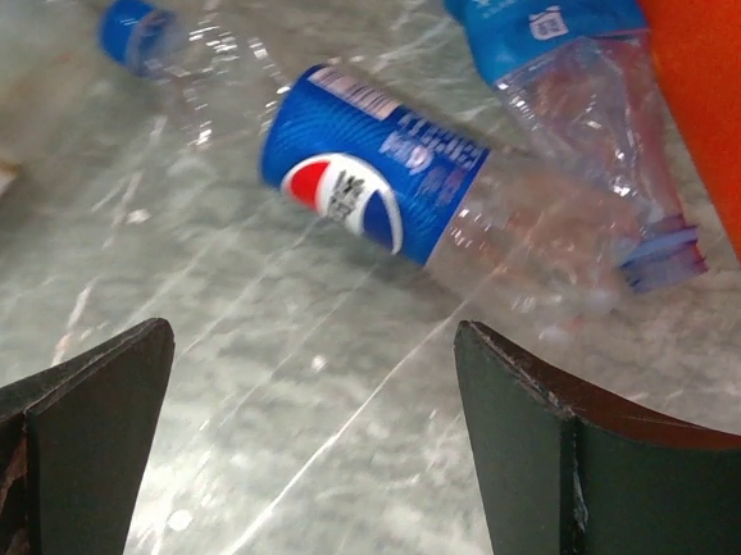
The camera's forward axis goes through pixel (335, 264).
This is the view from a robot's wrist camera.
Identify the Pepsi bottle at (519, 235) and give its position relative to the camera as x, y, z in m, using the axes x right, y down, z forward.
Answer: [0.069, -0.011, 0.208]
